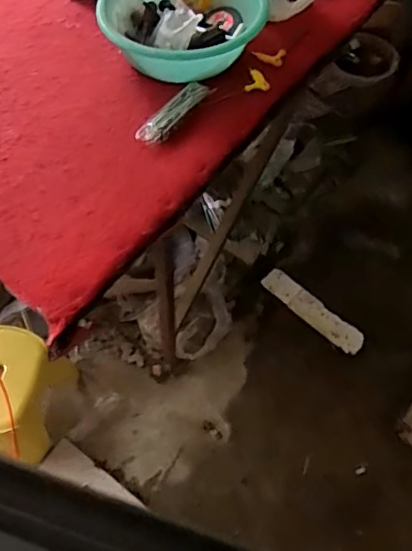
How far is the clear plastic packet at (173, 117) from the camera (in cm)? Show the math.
Endpoints: (143, 143), (202, 84)
Actual size ≈ 15.0 cm
Apparent size = √((202 - 143)² + (143 - 84)²) = 83 px
Focal length ≈ 530 px
Distance from the camera = focal length × actual size / apparent size = 530 × 15.0 / 83 = 95.8 cm
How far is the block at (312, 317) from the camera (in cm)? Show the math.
Endpoints: (265, 276), (360, 350)
Actual size ≈ 37.4 cm
Apparent size = √((360 - 265)² + (350 - 276)²) = 120 px
Distance from the camera = focal length × actual size / apparent size = 530 × 37.4 / 120 = 165.2 cm
